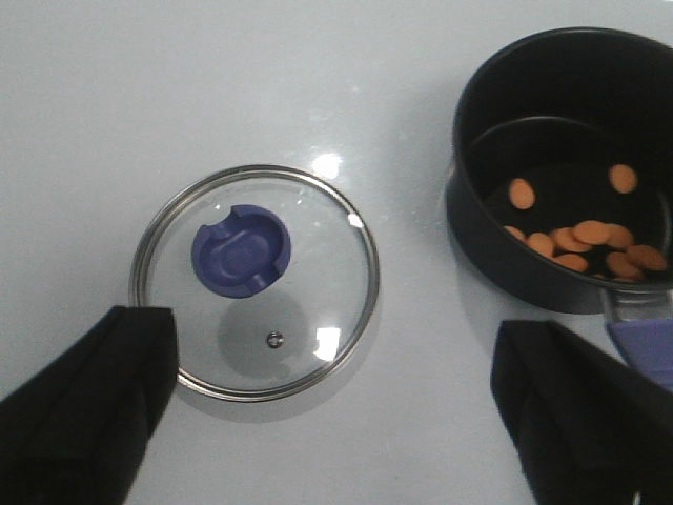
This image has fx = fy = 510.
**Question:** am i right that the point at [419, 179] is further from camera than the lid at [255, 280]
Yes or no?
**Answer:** yes

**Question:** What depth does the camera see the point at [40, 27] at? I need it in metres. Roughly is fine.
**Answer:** I'd say 0.48 m.

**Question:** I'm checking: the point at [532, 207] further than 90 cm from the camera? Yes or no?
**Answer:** no

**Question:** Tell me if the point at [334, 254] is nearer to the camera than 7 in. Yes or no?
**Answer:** no

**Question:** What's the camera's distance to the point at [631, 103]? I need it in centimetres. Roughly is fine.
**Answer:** That's 35 cm.

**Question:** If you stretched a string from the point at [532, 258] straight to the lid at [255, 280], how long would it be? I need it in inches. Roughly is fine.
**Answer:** Around 6 in.

